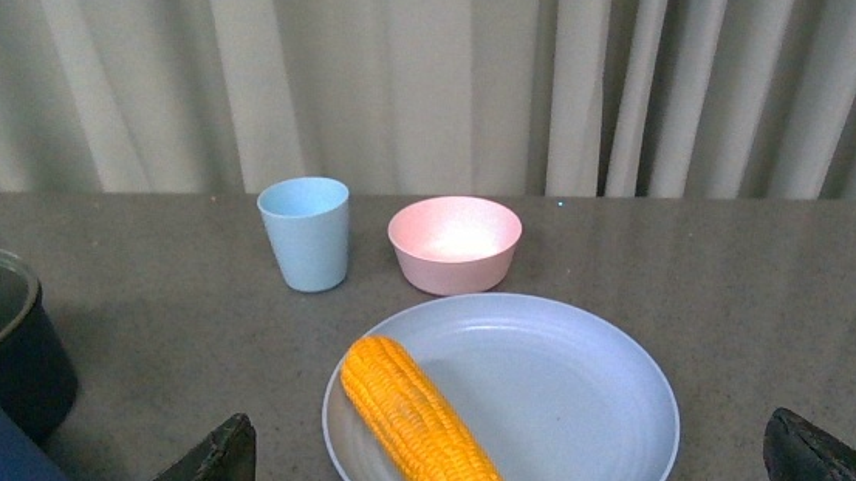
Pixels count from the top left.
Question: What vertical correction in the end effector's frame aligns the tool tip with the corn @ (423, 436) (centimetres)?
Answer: In gripper coordinates, the vertical correction needed to align with the corn @ (423, 436) is 17.4 centimetres down.

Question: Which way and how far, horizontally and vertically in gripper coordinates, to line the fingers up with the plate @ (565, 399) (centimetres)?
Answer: Move the gripper 6.7 centimetres to the right and 21.2 centimetres down.

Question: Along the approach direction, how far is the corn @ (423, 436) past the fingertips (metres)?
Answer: Around 0.182 metres to go.

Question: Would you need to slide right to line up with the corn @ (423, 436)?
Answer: no

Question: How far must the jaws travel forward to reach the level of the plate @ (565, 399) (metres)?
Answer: Around 0.259 metres to go.

